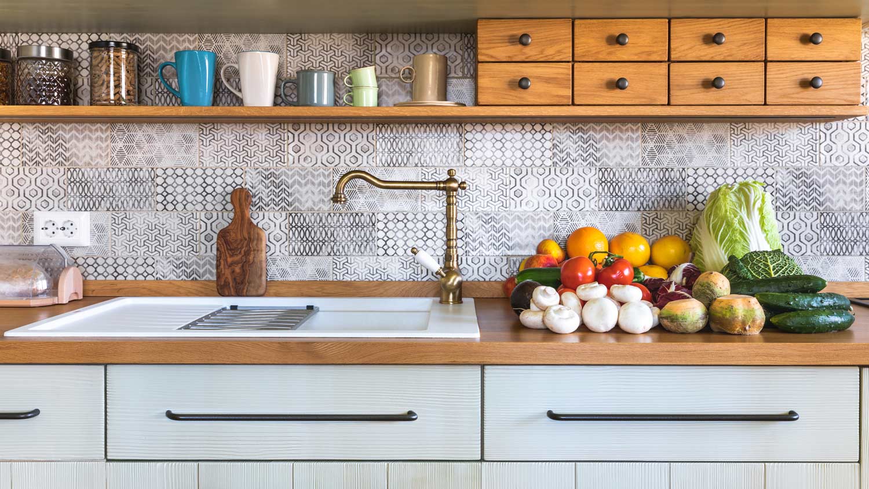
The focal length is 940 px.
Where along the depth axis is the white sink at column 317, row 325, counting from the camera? 197.4 cm
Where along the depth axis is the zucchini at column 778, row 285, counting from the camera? 175.6 cm
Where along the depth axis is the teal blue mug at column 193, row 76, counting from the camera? 201.5 cm
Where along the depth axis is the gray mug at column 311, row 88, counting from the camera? 201.3 cm
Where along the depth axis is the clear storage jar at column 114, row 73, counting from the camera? 202.9 cm
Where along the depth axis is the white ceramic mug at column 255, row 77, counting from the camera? 201.6 cm
